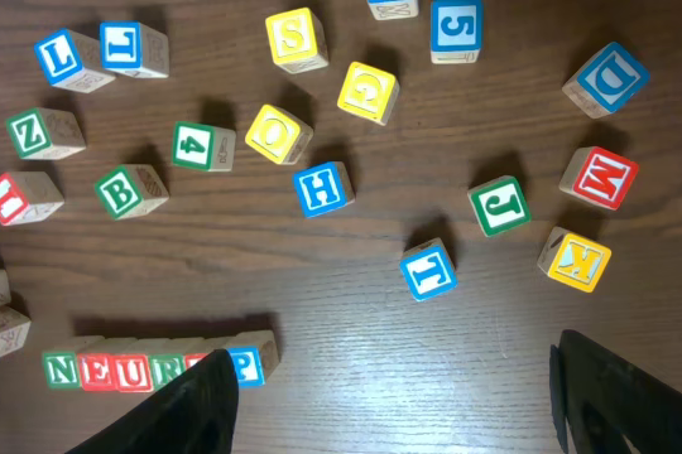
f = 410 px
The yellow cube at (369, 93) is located 7.9 inches from the end effector's fingertips.
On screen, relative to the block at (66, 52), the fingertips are lower.
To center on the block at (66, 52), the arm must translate left.
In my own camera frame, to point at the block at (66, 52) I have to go up.
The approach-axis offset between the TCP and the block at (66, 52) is 9.1 inches.
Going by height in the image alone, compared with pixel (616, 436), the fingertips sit higher.
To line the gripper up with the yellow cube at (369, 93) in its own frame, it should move 0.4 inches to the left and 1.5 inches up.
